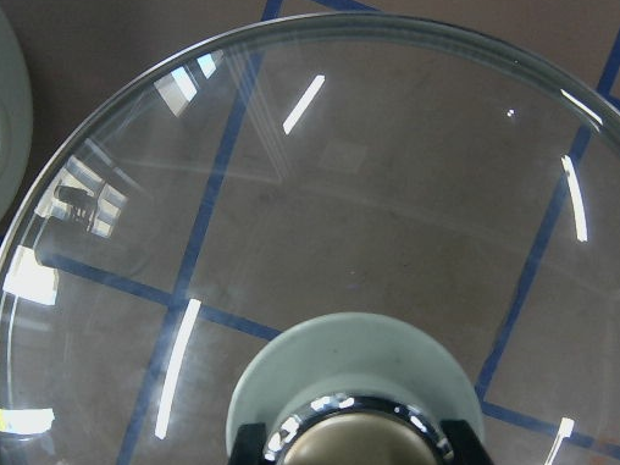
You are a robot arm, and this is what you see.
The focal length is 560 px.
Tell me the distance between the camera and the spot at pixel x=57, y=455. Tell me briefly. 20.8 cm from the camera.
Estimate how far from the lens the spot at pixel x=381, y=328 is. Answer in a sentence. I'd say 15.9 cm.
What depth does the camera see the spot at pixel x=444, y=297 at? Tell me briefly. About 38.5 cm from the camera.
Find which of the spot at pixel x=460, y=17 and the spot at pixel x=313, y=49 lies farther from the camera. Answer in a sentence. The spot at pixel x=460, y=17 is more distant.
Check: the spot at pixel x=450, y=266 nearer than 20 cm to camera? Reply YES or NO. NO.
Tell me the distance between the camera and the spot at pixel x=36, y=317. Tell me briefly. Depth: 20.8 cm.
